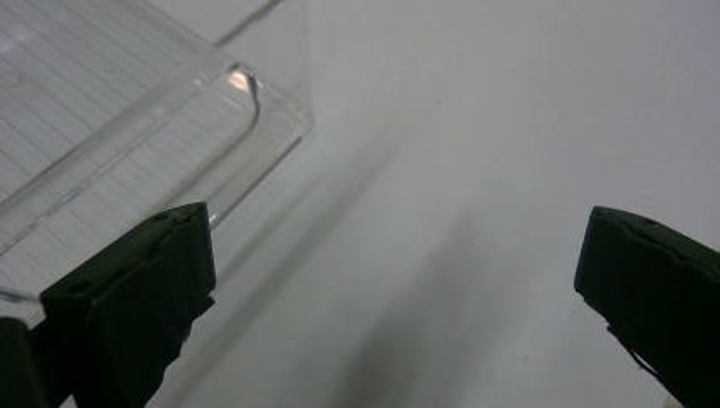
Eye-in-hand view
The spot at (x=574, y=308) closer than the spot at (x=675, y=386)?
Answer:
no
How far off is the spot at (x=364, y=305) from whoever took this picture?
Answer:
14.7 cm
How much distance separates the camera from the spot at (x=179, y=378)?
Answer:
13.0 cm
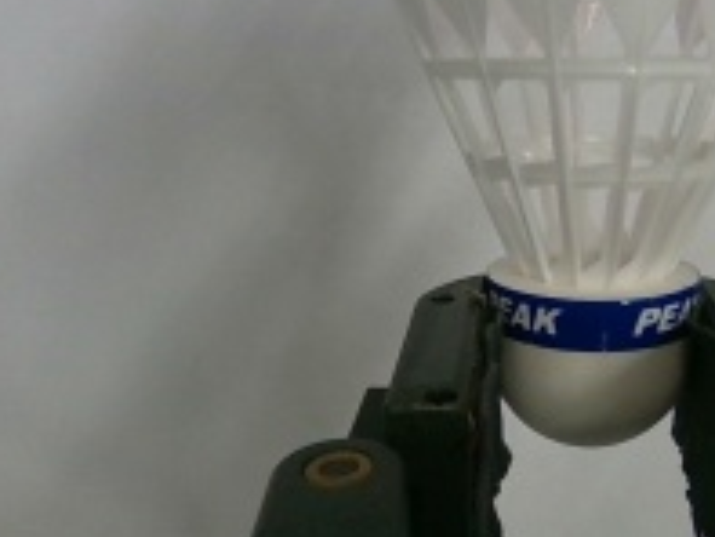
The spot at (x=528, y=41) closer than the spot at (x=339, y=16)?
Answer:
yes
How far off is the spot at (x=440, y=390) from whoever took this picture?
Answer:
7.8 cm
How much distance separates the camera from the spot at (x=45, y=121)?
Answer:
18.3 cm
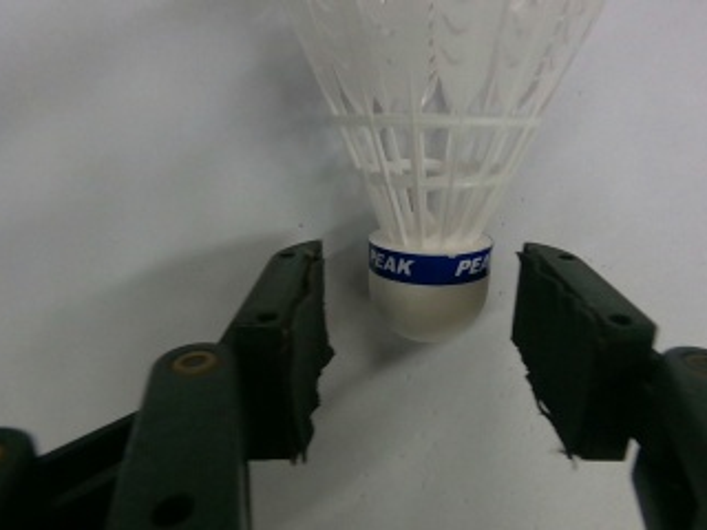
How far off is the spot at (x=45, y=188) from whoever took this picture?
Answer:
10.4 cm
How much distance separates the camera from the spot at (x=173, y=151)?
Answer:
10.6 cm
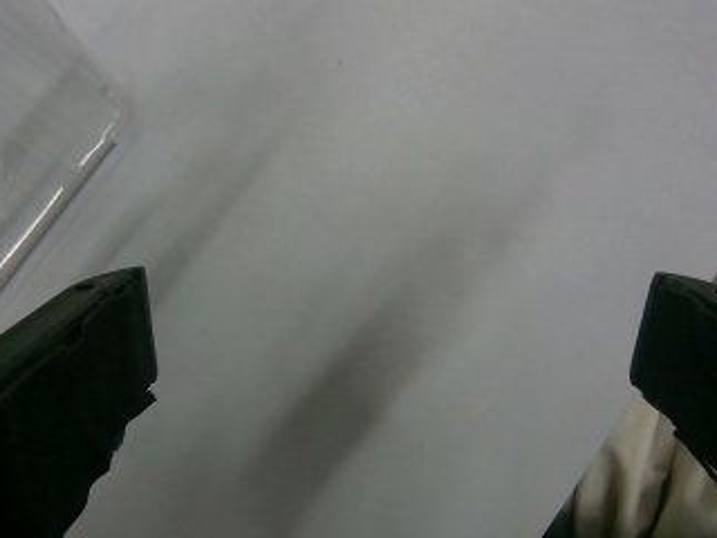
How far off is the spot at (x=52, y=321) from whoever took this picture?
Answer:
6.8 cm
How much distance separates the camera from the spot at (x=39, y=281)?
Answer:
14.2 cm
